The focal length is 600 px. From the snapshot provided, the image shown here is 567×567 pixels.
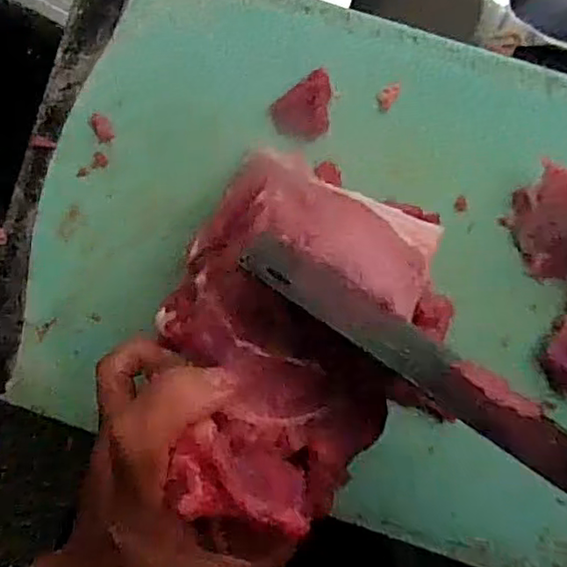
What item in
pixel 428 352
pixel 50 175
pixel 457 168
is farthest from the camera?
pixel 457 168

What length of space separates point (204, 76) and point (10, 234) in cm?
16.0

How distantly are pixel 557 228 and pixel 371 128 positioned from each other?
118mm

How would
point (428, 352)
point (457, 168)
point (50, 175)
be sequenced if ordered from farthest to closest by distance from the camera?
1. point (457, 168)
2. point (50, 175)
3. point (428, 352)

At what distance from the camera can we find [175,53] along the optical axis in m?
0.353

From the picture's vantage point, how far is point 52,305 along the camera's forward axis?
0.372 meters

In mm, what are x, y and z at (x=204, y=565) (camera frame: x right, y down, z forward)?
(-34, 107, 262)

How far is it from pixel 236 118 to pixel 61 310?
0.165 m

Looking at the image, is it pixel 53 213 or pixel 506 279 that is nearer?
pixel 53 213

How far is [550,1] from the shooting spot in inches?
15.33

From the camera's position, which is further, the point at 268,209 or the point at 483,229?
the point at 483,229

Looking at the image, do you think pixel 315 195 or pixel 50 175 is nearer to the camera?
pixel 315 195

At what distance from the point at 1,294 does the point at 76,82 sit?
0.144 m

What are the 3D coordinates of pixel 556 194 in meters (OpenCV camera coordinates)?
(0.151, -0.055, 0.379)

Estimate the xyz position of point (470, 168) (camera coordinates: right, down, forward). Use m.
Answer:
(0.112, -0.074, 0.395)

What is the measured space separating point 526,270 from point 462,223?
0.046m

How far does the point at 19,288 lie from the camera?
1.211ft

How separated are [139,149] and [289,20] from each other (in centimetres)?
12.4

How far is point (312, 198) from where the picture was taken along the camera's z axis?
1.037 ft

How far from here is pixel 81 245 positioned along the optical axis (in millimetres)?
370

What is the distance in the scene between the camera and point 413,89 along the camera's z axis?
377 millimetres

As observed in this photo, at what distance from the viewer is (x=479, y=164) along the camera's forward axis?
0.395m

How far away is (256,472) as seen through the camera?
0.782 feet
